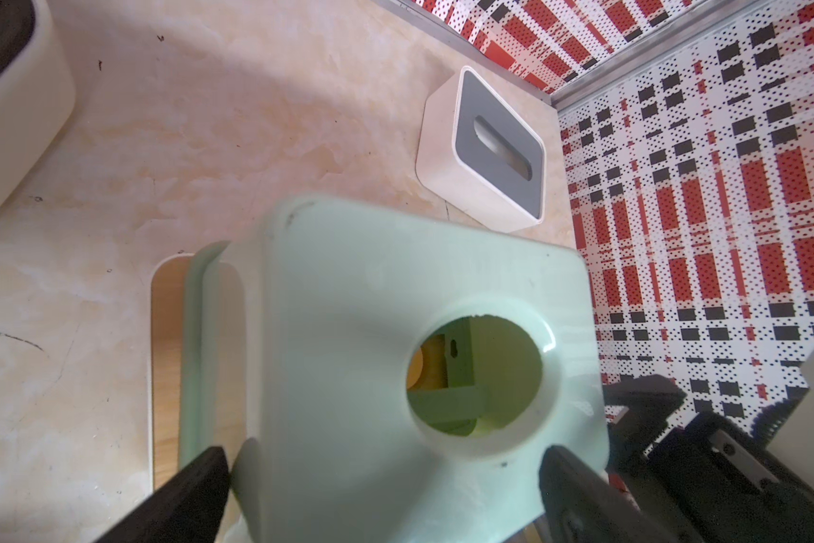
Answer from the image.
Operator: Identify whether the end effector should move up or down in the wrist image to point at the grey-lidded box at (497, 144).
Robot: up
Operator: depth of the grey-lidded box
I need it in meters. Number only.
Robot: 0.387
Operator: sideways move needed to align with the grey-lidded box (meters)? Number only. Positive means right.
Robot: 0.137
